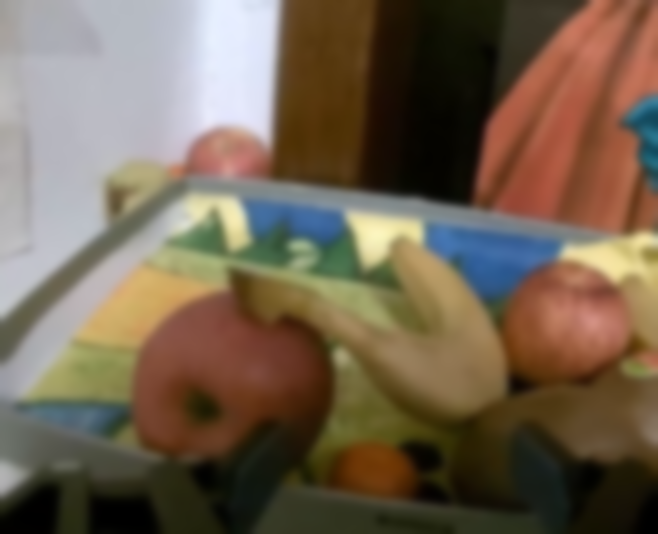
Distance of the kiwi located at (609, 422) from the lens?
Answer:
0.165 m.
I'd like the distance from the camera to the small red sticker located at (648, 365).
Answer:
0.200 m.
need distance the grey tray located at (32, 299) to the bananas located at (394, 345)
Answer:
0.176 m.
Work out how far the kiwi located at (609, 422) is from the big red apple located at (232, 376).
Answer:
0.121 m.
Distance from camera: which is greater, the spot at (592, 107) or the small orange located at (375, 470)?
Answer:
The spot at (592, 107).
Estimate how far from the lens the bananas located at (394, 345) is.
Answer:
0.180 m.
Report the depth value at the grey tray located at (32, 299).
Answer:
0.246 m.
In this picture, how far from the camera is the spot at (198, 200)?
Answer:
0.404 m.
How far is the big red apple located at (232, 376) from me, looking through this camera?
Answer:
0.167 m.
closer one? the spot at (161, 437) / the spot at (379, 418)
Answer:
The spot at (161, 437).
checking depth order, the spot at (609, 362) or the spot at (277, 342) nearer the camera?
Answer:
The spot at (277, 342).
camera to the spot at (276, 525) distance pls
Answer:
0.173 m.
